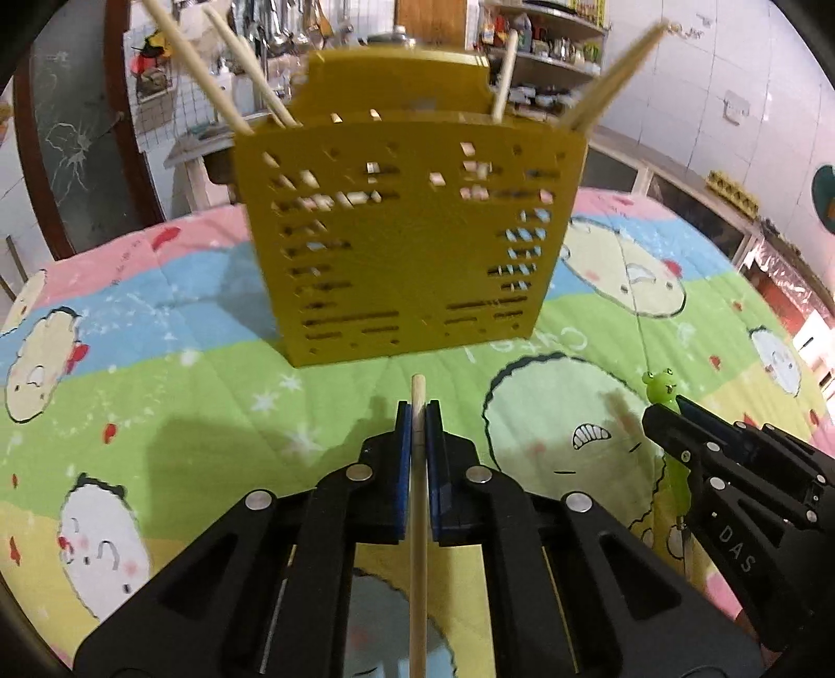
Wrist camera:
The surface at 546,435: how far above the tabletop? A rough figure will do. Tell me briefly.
Its height is 0 centimeters.

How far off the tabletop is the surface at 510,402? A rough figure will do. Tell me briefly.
Its height is 0 centimeters.

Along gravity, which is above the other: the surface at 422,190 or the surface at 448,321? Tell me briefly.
It's the surface at 422,190.

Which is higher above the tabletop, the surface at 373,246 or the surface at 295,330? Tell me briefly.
It's the surface at 373,246.

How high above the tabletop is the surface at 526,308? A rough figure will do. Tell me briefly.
It's 2 centimeters up.

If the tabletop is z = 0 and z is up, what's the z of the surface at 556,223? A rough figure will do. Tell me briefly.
Its height is 7 centimeters.

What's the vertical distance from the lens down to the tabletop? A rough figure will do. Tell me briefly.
The camera is at 15 centimeters.

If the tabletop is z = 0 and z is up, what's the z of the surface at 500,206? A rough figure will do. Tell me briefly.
It's 8 centimeters up.

